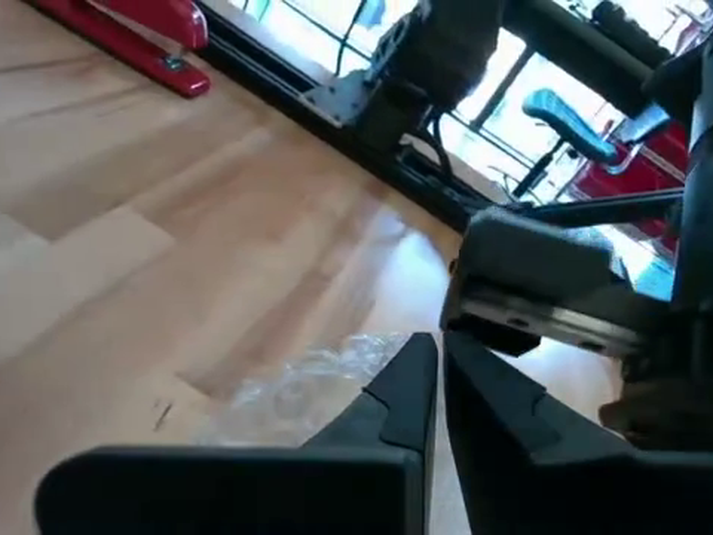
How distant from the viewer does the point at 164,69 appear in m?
0.429

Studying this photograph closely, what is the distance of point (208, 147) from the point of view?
401 mm

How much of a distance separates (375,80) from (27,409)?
38.7cm

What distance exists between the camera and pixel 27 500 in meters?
0.182

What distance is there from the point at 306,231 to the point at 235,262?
0.260ft

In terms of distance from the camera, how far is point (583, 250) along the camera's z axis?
0.385ft

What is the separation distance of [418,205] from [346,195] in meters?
0.093

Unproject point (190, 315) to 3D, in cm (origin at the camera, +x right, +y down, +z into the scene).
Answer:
(-9.3, 2.7, 27.6)

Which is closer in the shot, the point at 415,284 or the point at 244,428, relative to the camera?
the point at 244,428

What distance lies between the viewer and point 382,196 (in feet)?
1.597

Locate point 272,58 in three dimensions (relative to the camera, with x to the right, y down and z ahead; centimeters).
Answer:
(-9.1, -22.7, 53.0)

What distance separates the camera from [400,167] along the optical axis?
1.648 ft

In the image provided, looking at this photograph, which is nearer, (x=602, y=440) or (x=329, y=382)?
(x=602, y=440)

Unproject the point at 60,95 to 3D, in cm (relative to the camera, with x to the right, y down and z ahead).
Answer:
(-21.4, -12.4, 35.6)

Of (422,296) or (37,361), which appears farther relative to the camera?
(422,296)

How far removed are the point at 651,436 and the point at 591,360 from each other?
1.212 ft

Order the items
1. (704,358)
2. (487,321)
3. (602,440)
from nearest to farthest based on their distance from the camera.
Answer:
(602,440)
(704,358)
(487,321)

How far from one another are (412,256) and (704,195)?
0.990ft

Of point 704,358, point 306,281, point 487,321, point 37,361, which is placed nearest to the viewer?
point 704,358

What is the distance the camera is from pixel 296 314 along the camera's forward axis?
315 mm

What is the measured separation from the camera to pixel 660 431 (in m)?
0.119

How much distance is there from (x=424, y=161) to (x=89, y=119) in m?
0.312

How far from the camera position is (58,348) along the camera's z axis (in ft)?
0.746
